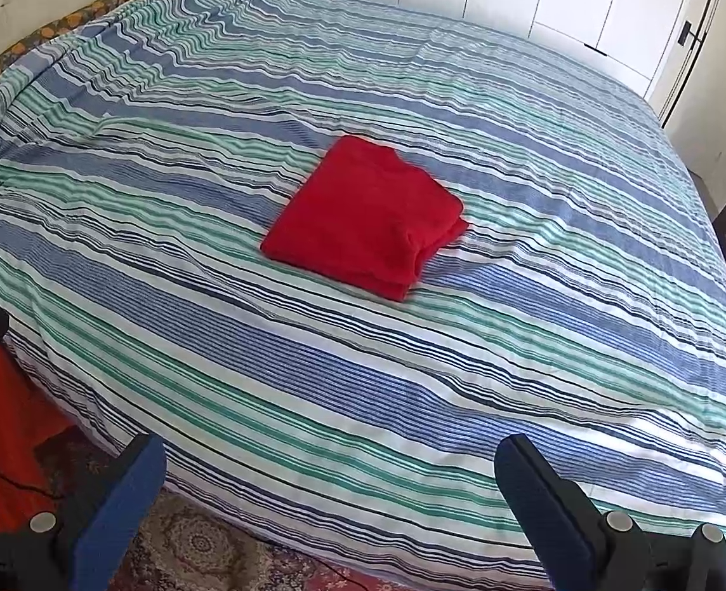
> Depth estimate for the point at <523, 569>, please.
roughly 25.3 centimeters
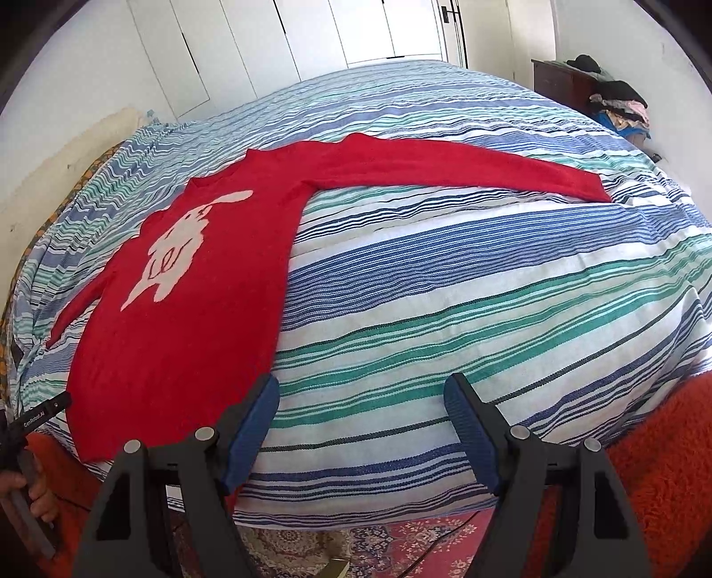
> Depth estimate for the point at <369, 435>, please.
roughly 11.6 centimeters
